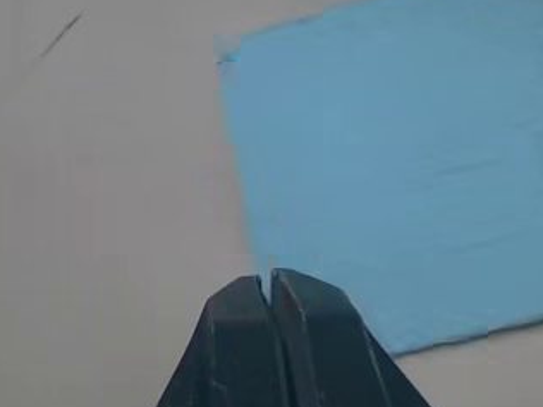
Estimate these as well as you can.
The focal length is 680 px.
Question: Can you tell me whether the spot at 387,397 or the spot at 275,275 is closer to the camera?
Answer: The spot at 387,397

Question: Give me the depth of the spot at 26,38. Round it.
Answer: Roughly 9 inches

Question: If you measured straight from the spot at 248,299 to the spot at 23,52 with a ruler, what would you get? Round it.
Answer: Roughly 7 inches

